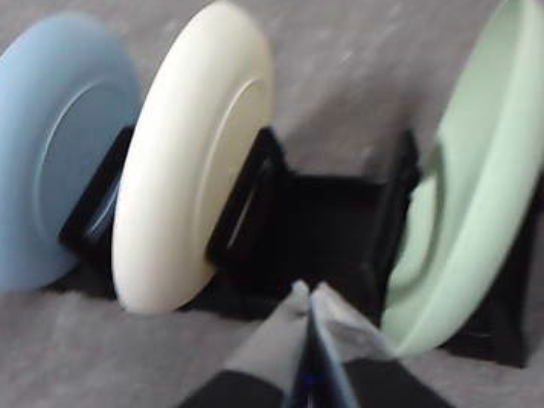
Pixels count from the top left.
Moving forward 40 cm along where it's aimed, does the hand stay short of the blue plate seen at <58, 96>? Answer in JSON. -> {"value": false}
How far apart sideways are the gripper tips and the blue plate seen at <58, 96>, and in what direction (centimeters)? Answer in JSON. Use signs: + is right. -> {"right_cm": -15.7}
